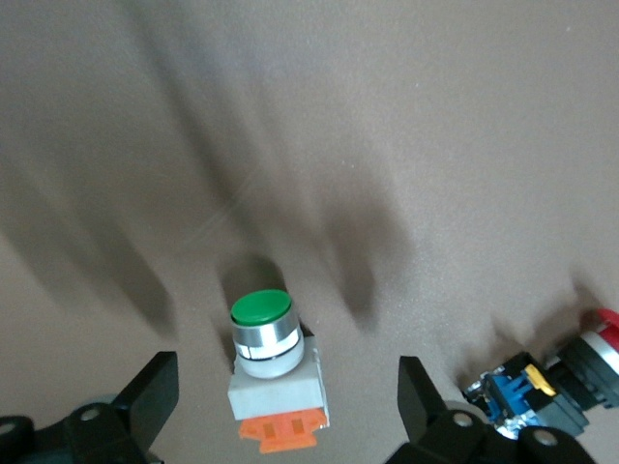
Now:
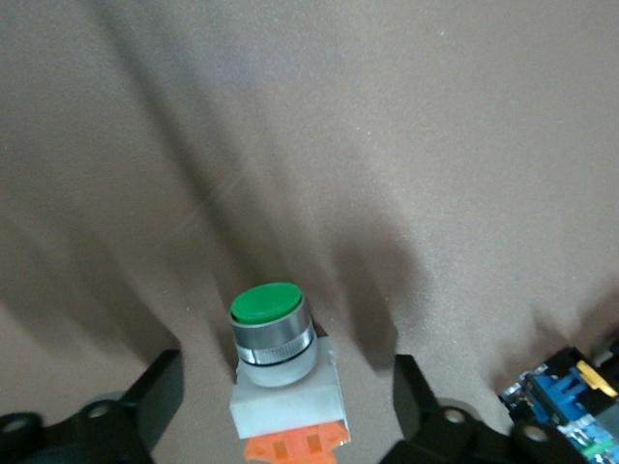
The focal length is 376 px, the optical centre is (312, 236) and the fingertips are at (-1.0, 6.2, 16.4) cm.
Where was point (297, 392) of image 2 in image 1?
[285, 383]
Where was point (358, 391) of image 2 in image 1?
[339, 383]
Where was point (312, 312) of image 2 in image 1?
[301, 315]
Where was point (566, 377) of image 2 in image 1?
[518, 378]
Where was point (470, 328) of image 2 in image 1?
[439, 332]
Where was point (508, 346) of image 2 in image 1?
[471, 350]
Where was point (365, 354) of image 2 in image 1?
[346, 351]
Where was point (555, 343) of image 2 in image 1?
[513, 348]
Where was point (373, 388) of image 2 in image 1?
[353, 381]
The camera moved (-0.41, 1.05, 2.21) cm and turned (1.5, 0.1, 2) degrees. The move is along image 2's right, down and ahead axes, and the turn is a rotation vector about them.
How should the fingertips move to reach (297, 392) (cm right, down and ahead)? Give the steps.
In image 1: (285, 383)
Lens distortion: small
Without the rotation = (285, 383) rotated by (-1.5, -0.1, -2) degrees = (289, 395)
Disparity in x = 289 - 297 = -8 px, too small to triangulate
Depth ~ 12.0 cm
Right of the camera = (x - centre x) * depth / focal length = (297 - 312) * 12.0 / 376 = -0.5 cm
Down from the camera = (y - centre y) * depth / focal length = (392 - 236) * 12.0 / 376 = 5.0 cm
From the fingertips = (right, down, depth) - fingertips = (-0.5, 5.0, 12.0) - (-1.0, 6.2, 16.4) = (0.5, -1.2, -4.4) cm
Is that point where the fingertips would close? maybe
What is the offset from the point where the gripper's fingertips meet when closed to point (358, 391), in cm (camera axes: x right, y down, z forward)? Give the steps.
In image 1: (339, 383)
Lens distortion: small
Without the rotation = (339, 383) rotated by (-1.5, -0.1, -2) degrees = (344, 393)
Disparity in x = 344 - 358 = -14 px
Pixels from centre = 344 - 312 = 32 px
Depth = (focal length * move right - pixels from centre * move ahead) / disparity = (376 * (-0.41) - 32 * 2.21) / (-14) = (-154.16 - 70.72) / (-14) = -224.88 / (-14) = 16.1 cm
Right of the camera = (x - centre x) * depth / focal length = (358 - 312) * 16.1 / 376 = 2.0 cm
Down from the camera = (y - centre y) * depth / focal length = (391 - 236) * 16.1 / 376 = 6.6 cm
From the fingertips = (right, down, depth) - fingertips = (2.0, 6.6, 16.1) - (-1.0, 6.2, 16.4) = (3.0, 0.4, -0.3) cm
Is that point where the fingertips would close? maybe
